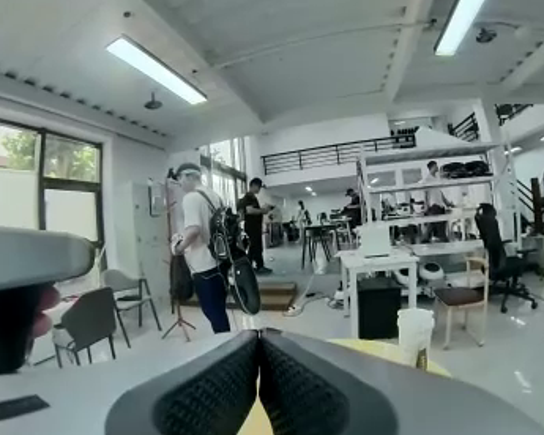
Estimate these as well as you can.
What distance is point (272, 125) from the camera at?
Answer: Approx. 3.575 metres
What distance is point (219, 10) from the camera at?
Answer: Approx. 1.526 metres
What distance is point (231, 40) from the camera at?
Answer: Approx. 1.910 metres
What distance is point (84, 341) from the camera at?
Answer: Approx. 1.271 metres
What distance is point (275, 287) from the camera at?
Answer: Approx. 3.466 metres
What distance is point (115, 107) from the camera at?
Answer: Approx. 2.683 metres
